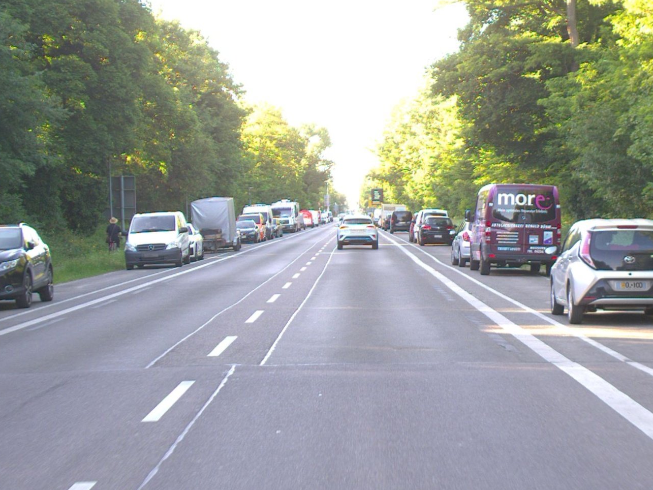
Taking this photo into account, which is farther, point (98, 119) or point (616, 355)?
point (98, 119)

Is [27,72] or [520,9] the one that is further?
[520,9]

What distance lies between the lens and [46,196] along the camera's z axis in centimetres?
7750

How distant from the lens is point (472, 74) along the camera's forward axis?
77.7m

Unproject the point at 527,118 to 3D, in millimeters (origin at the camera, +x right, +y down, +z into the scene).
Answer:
(9033, -5637, 77840)

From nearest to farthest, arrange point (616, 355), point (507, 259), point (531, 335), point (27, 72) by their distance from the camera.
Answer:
point (616, 355) → point (531, 335) → point (507, 259) → point (27, 72)

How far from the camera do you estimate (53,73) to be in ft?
238

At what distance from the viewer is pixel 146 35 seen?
2948 inches

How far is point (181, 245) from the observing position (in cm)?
5810

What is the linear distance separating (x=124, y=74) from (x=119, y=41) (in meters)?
2.10

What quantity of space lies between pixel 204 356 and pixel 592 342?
4.73 m

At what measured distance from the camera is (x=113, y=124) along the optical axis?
75658 mm

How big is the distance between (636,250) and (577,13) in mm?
53266

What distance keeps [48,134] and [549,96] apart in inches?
960

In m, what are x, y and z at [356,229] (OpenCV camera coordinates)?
(1.32, -0.67, 76.15)

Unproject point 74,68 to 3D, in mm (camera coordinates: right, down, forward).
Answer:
(-10573, -7373, 73587)

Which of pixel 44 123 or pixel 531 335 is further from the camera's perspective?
pixel 44 123

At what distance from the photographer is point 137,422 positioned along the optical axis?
13.0m

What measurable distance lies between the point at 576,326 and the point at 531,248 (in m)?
20.1

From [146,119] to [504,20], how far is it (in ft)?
55.7

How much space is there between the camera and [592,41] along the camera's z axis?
251 ft

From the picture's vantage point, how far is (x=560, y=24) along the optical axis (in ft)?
254

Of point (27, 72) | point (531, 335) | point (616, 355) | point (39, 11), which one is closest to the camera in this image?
point (616, 355)
